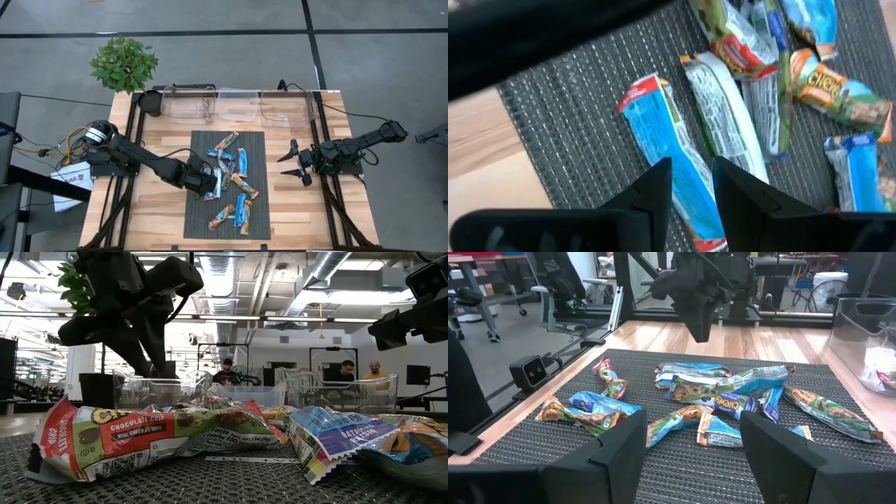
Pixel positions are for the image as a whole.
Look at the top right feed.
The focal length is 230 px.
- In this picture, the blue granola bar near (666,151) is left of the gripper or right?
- The blue granola bar near (666,151)? left.
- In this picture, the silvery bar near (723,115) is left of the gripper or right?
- The silvery bar near (723,115)? right.
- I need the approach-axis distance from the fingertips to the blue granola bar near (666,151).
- 1.7 in more.
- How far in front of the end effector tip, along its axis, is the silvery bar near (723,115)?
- About 2.4 in, forward only.
